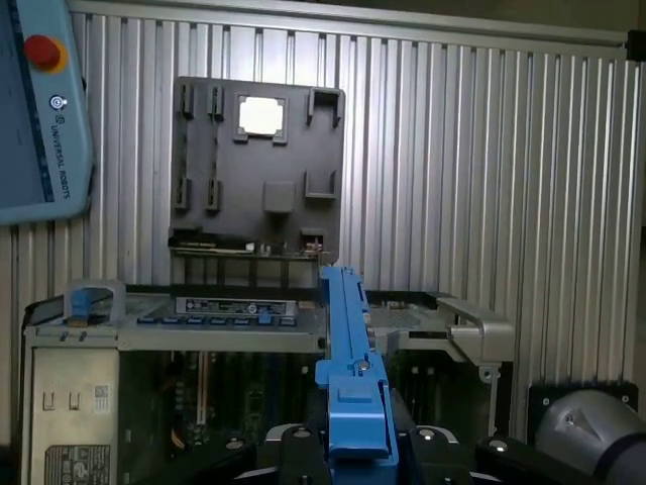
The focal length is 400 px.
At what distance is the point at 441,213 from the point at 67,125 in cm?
45.0

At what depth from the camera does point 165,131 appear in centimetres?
47.5

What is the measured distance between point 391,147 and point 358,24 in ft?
0.528

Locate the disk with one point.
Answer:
(352, 345)

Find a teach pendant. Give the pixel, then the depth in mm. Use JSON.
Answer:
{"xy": [35, 112], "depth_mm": 425}

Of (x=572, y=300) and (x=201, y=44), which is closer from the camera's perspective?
(x=201, y=44)

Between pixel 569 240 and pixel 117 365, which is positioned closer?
pixel 117 365

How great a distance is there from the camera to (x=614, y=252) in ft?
1.792

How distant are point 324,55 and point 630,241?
49.0 cm

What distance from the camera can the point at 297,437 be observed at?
0.096 m

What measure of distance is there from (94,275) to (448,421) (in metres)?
0.462

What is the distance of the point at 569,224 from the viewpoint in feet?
1.761

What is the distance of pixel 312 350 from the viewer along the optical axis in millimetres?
339

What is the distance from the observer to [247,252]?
0.417m

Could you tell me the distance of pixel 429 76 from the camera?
511 mm

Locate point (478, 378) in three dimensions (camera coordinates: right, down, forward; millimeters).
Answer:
(143, 120, 362)

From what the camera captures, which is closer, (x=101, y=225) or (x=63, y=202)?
(x=63, y=202)

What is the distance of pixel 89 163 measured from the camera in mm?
435

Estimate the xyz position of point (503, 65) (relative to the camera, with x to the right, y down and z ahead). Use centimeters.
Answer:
(24.1, -24.2, 52.4)
